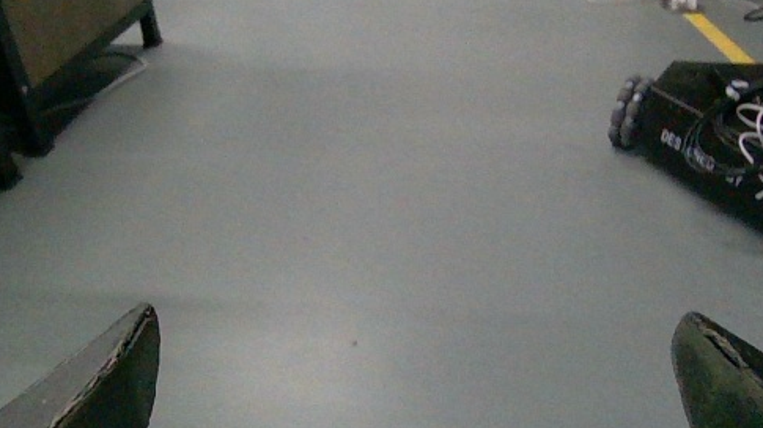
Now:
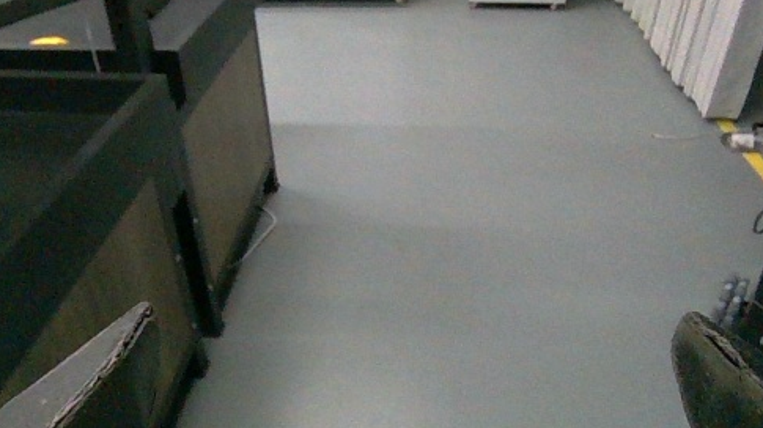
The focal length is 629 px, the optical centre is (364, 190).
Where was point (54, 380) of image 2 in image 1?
on the gripper
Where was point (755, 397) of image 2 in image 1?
on the gripper
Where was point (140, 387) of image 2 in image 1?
on the gripper
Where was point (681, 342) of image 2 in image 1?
on the gripper
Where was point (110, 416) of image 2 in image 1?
on the gripper
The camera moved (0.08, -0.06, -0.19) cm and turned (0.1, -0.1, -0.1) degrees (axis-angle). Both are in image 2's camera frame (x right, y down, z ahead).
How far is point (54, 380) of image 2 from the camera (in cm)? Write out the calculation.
In image 1: it moves with the camera, so can't triangulate
Depth by eye ~ 8.0 cm
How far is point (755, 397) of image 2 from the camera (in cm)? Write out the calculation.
In image 1: it moves with the camera, so can't triangulate
Depth by eye ~ 8.0 cm
